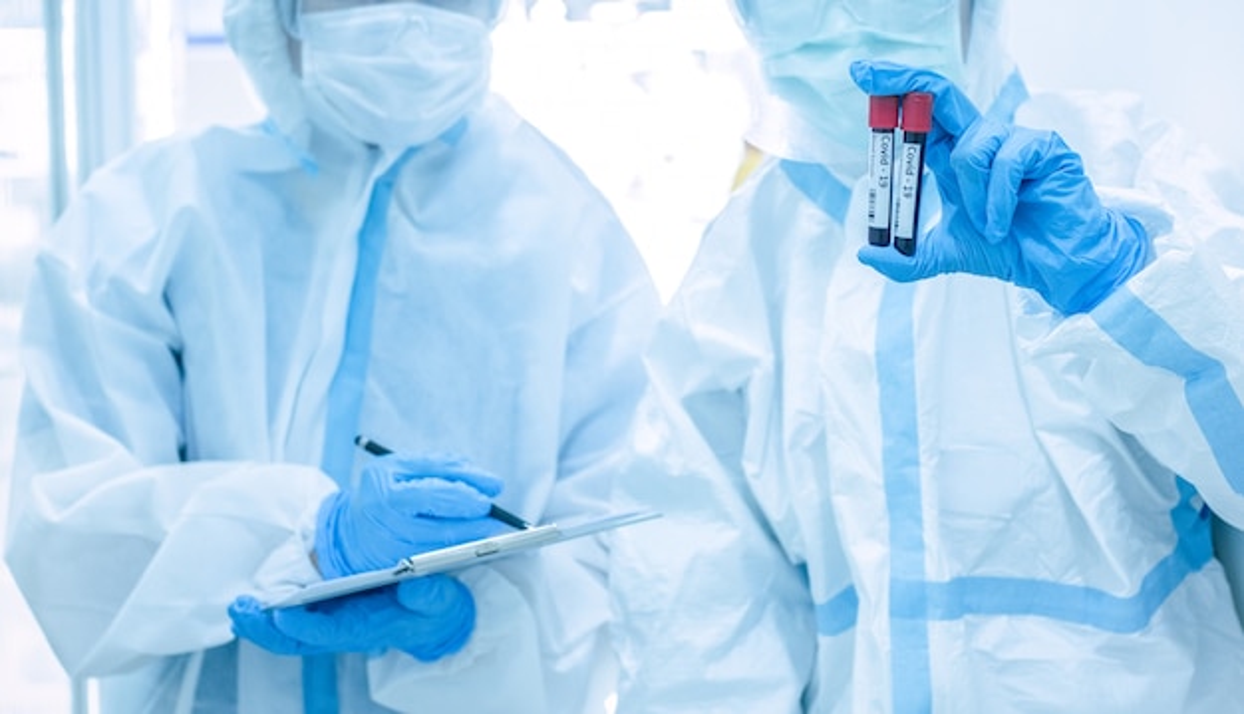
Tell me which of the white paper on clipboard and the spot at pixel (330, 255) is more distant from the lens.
the spot at pixel (330, 255)

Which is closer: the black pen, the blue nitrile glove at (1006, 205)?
the blue nitrile glove

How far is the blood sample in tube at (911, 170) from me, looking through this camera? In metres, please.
approx. 1.14 metres

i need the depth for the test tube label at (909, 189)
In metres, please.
approx. 1.14 metres

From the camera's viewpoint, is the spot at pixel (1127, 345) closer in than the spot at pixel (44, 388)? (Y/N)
Y

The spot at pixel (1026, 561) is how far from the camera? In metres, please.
approx. 1.24 metres

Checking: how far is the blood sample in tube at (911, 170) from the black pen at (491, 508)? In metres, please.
approx. 0.40 metres

